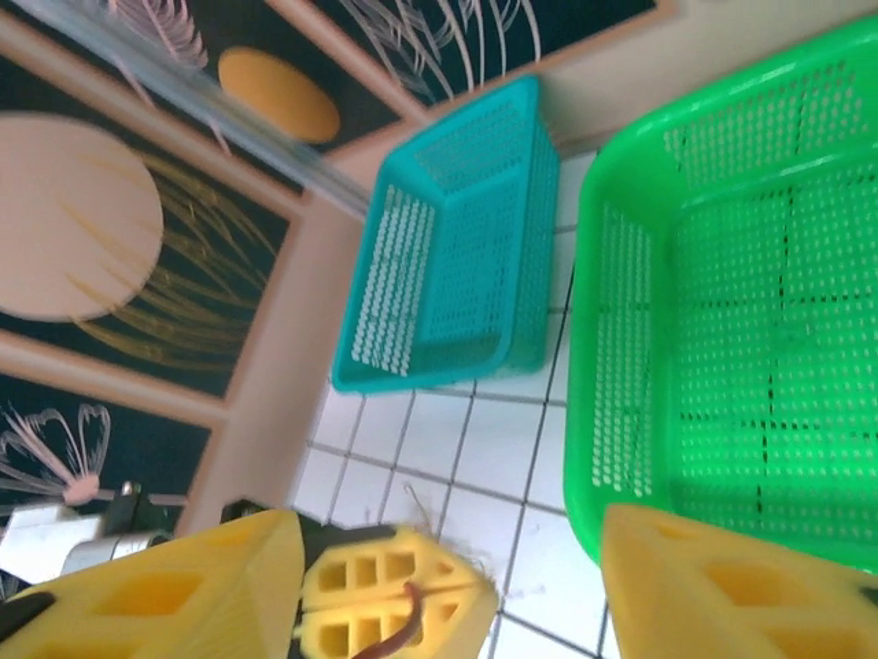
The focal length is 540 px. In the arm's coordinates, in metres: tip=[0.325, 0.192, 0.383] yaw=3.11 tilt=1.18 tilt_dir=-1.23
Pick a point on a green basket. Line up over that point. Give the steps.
Green basket: pixel (723, 408)
Where the gripper would land: (858, 639)
Error right in the picture: about -0.029 m
Error up in the picture: about 0.159 m
Picture right, in the arm's axes = (cos(yaw), sin(yaw)) = (cos(3.11), sin(3.11)) = (-1.000, 0.032)
Picture up, in the arm's axes = (-sin(yaw), cos(yaw)) = (-0.032, -1.000)
Move = error right * picture right + error up * picture up = -0.029 * (-1.000, 0.032) + 0.159 * (-0.032, -1.000) = (0.024, -0.160) m
New position = tip + move = (0.325, 0.192) + (0.024, -0.160) = (0.349, 0.032) m
Distance to move = sqrt(0.024^2 + (-0.160)^2) = 0.162 m
Lined up already (within 0.02 m)? 0.162 >= 0.02, so no
